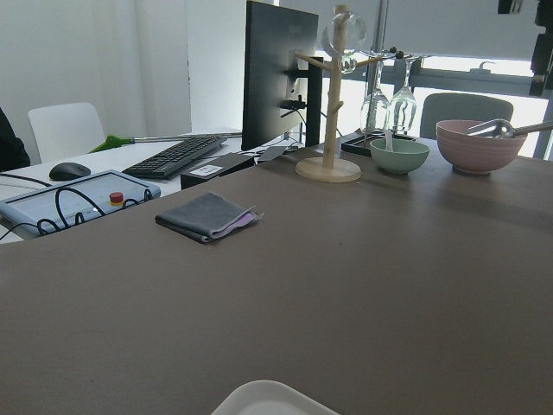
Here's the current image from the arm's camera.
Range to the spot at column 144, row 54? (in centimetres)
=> 236 cm
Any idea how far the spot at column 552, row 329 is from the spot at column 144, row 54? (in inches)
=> 96 in
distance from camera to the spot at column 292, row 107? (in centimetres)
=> 114 cm
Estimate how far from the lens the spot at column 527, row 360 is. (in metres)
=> 0.39 m
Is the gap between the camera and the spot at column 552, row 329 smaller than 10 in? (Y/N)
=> N
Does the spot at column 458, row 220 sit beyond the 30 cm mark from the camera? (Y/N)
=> Y
